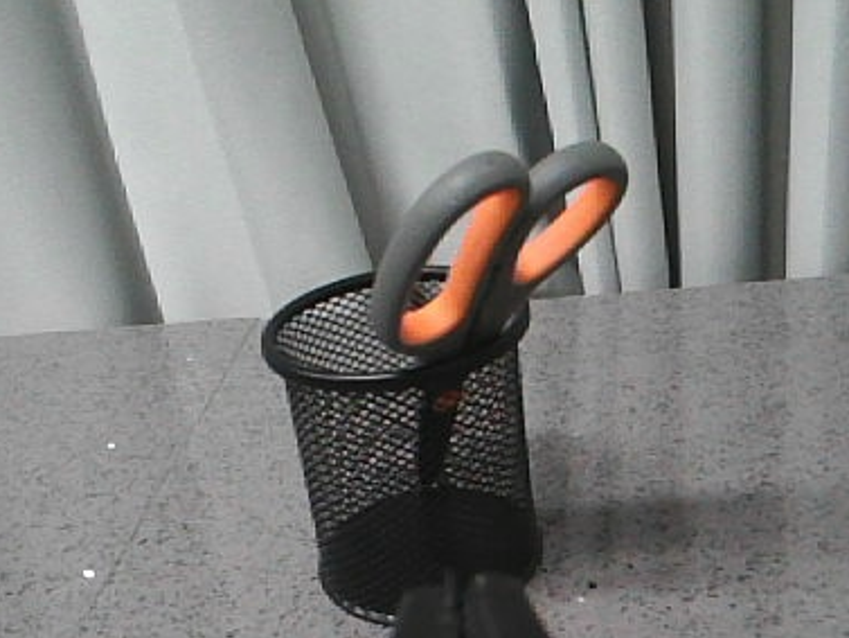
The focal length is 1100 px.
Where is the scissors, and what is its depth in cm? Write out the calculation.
Location: (498, 264)
Endpoints: (385, 343), (575, 144)
Size in pixels = √((575 - 385)² + (343 - 144)²) = 275 px
Real size ≈ 7.5 cm
Distance = focal length × real size / size in pixels = 1100 × 7.5 / 275 = 30.0 cm
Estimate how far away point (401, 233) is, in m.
0.28
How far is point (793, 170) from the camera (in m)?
0.59
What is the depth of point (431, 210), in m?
0.28
